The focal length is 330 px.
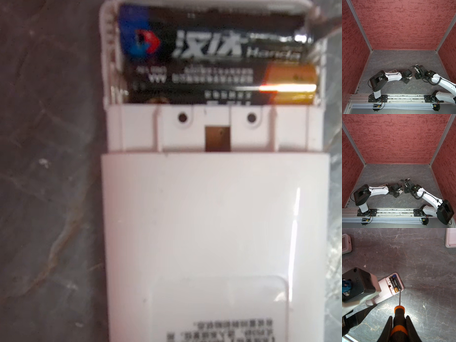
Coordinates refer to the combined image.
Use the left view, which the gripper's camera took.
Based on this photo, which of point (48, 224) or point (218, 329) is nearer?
point (218, 329)

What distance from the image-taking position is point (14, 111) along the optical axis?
0.095m

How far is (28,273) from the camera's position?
0.313 ft

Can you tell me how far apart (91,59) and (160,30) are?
0.075 feet

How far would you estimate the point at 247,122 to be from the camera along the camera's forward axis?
77 mm

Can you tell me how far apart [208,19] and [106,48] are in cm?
2.4

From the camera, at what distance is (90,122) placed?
0.094m

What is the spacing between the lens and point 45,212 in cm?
9.5

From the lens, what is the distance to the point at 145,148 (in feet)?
0.255

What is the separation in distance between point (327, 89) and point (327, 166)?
0.025 metres

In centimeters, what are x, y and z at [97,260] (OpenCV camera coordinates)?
(-2.0, 2.3, 9.4)

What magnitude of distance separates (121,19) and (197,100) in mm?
23

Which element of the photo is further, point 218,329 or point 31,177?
point 31,177

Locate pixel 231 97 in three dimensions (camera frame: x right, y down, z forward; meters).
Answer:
(0.014, -0.015, 0.078)

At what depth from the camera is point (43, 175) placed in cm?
9.5

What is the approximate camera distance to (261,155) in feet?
0.240

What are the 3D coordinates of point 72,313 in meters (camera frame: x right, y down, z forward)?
(-0.027, 0.038, 0.094)

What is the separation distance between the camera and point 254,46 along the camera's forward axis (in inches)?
3.10

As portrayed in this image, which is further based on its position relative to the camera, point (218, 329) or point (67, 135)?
point (67, 135)

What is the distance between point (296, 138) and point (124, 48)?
43 millimetres

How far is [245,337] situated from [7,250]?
0.067m
